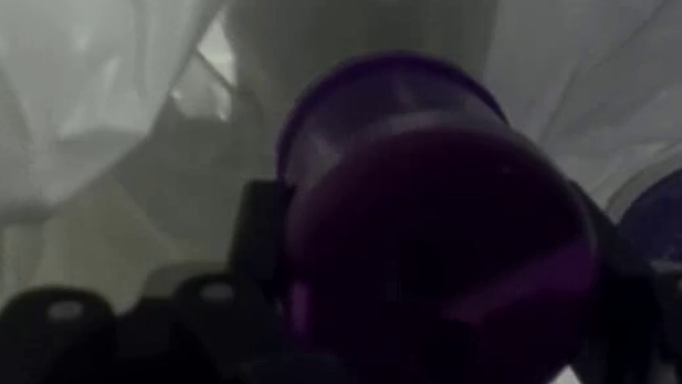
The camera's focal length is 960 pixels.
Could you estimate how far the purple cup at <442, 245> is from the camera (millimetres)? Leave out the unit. 138
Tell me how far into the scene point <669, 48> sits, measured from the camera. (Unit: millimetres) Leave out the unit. 201
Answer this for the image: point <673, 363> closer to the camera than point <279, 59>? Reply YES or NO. YES
